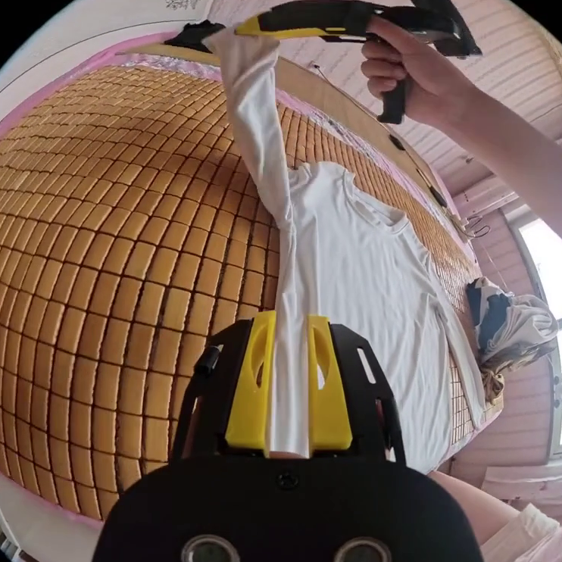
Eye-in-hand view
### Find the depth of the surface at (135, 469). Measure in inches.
4.7 in

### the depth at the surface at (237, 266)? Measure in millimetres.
261 mm

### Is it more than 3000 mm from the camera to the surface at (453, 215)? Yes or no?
No

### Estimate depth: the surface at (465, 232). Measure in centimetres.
111.7 cm

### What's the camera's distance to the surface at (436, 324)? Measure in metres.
0.459 m

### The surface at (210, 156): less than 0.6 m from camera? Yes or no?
Yes

